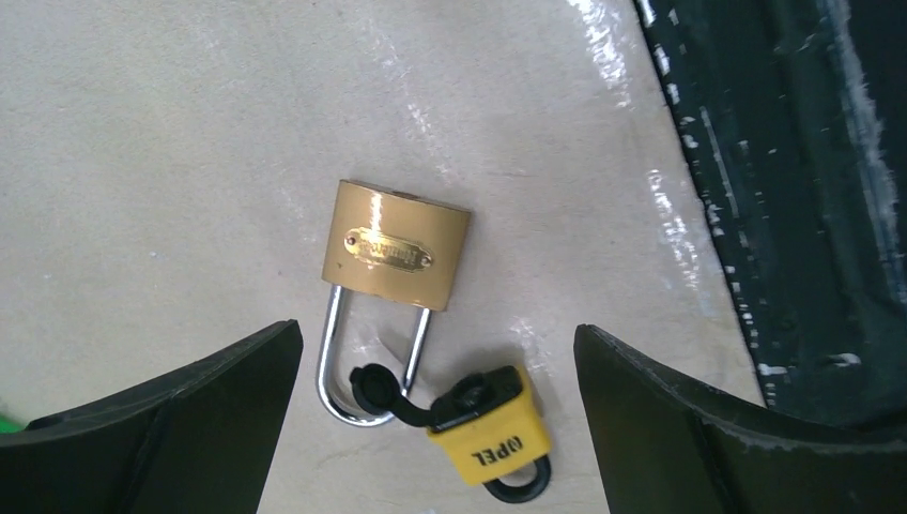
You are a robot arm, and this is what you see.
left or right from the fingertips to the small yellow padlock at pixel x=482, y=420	Right
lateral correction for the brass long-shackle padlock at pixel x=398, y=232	Left
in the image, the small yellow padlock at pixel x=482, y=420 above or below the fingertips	Below
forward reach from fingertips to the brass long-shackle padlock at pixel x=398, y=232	5.6 cm
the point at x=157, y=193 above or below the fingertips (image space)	Above
